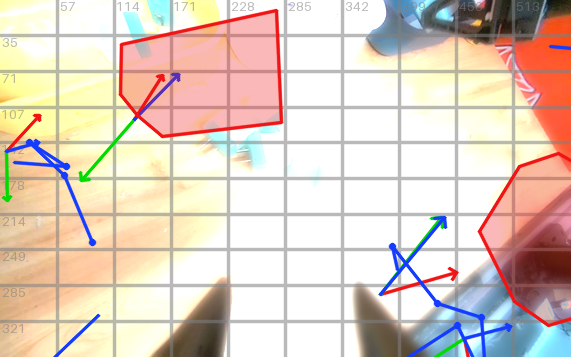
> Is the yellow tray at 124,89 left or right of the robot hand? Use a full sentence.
To bring the tool in line with the yellow tray at 124,89, nudge it left.
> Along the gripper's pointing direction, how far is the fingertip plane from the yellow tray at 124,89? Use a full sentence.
The yellow tray at 124,89 lies ahead of the gripper tips, along the gripper axis, by 143 millimeters.
